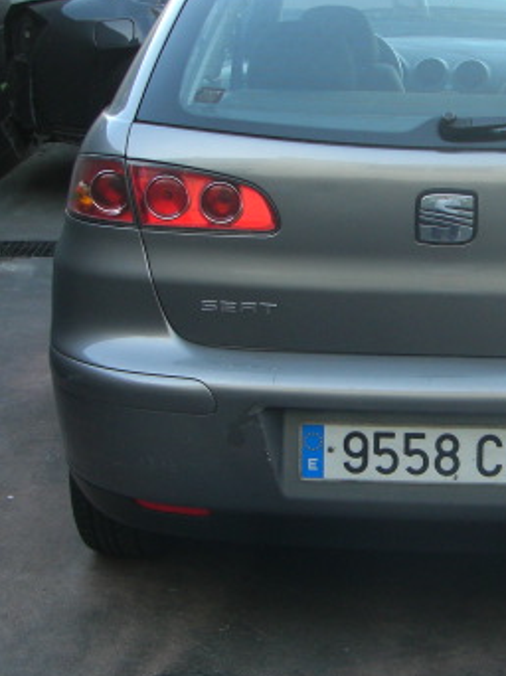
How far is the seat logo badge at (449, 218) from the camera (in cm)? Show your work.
Edges: (415, 218), (476, 218)
True span: about 11.4 cm
Apparent span = 476 - 415 = 61 px
Focal length: about 1390 px
Distance = focal length * true span / apparent span = 1390 * 11.4 / 61 = 259.8 cm
